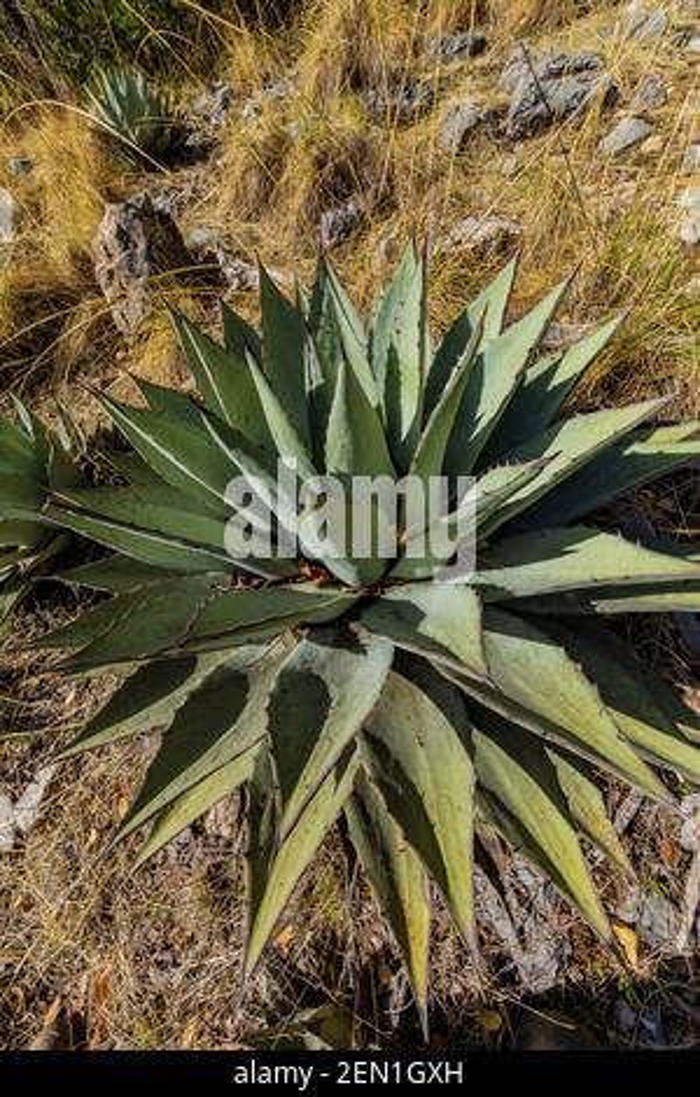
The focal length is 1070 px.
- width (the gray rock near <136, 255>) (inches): 9
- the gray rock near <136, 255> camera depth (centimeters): 260
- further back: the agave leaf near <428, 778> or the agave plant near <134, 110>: agave plant
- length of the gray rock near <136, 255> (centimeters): 34
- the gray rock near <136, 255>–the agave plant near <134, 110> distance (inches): 35
